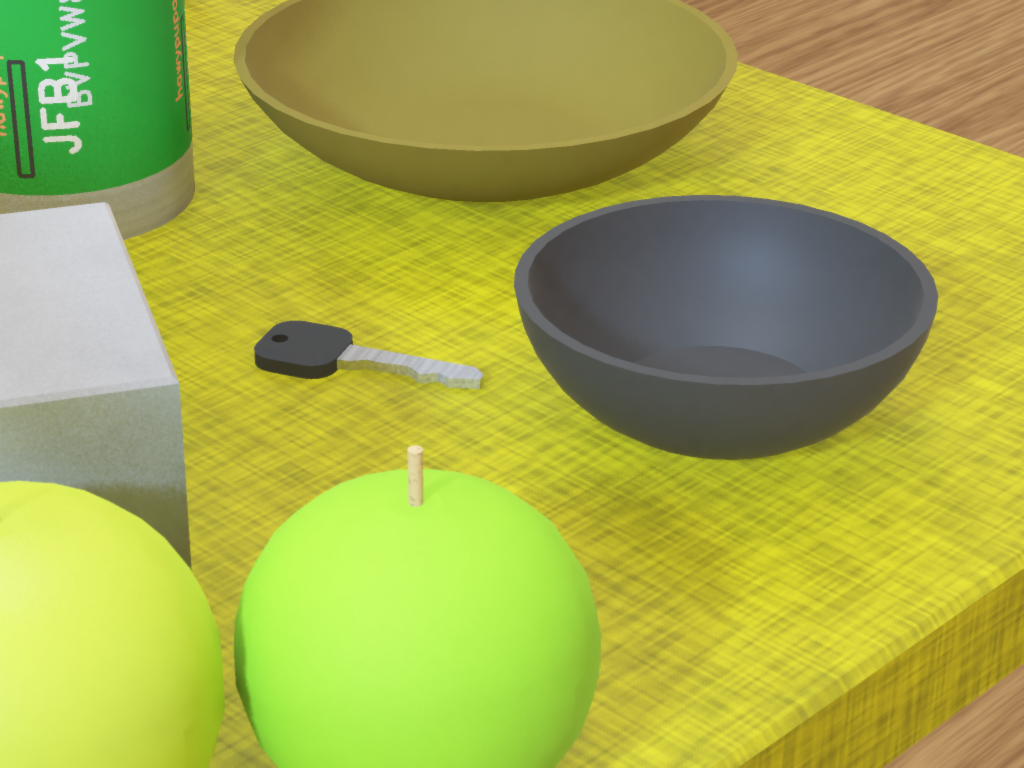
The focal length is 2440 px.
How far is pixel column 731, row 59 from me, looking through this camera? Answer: 0.648 m
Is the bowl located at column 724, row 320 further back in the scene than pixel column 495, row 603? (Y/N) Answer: Y
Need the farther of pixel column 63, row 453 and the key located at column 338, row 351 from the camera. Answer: the key located at column 338, row 351
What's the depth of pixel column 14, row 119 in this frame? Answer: 0.595 m
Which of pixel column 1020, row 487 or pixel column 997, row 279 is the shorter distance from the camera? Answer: pixel column 1020, row 487
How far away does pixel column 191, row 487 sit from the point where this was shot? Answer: 0.513 m
